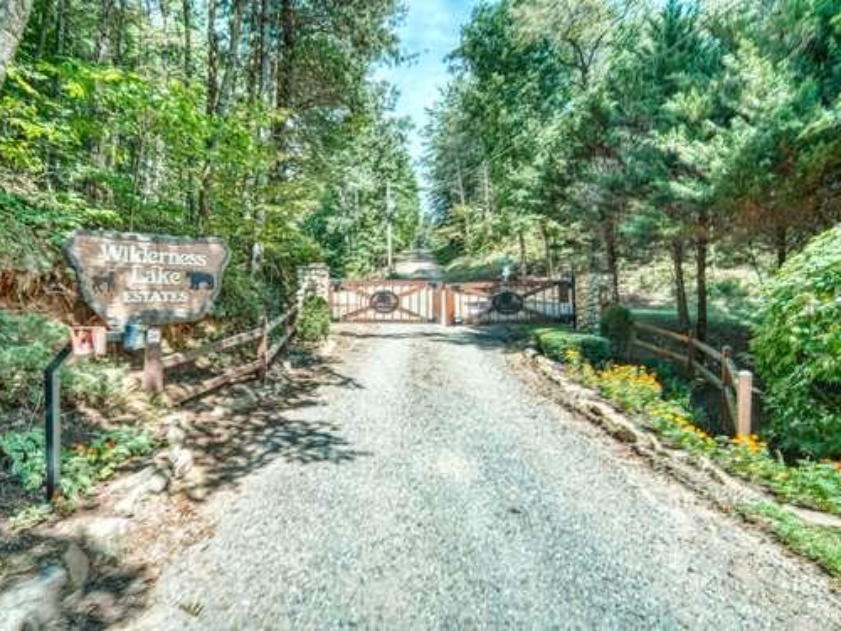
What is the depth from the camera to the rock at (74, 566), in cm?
262.9
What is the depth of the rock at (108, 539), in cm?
290.6
